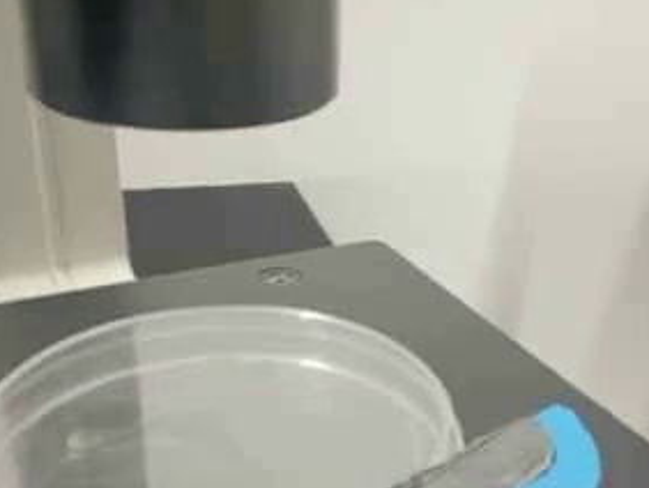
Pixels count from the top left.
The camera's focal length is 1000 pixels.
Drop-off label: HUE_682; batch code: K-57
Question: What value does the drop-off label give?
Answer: The drop-off label gives HUE_682.

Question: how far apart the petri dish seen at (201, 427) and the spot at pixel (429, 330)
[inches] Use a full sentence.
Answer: From the petri dish seen at (201, 427) to the spot at pixel (429, 330) it is 2.7 inches.

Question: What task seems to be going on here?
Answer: A clear dish seems to be being placed on or picked up from the dark platform of a microscope-like instrument.

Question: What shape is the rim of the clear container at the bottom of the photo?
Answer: Round

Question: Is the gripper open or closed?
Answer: It isn't clear, because only one grey, blue-edged piece that may be part of a gripper is in view.

